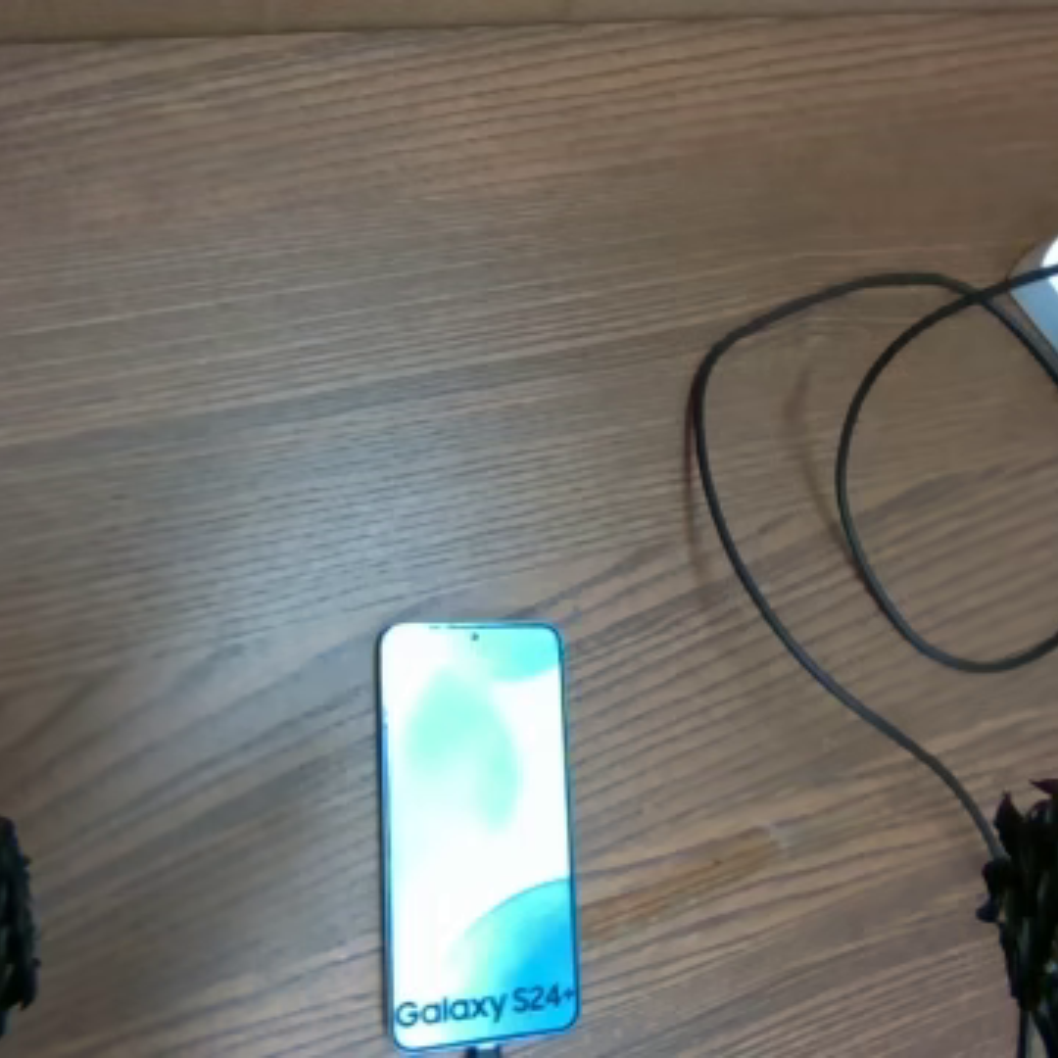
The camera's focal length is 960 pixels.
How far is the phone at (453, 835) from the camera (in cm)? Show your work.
Physical span ≈ 7.5 cm
Edges: (382, 837), (570, 832)
Span in pixels = √((570 − 382)² + (837 − 832)²) = 188 px
Distance from the camera = focal length × physical span ÷ span in pixels = 960 × 7.5 ÷ 188 = 38.3 cm
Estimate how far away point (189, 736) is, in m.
0.35
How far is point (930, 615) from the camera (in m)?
0.46
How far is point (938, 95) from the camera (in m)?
0.52
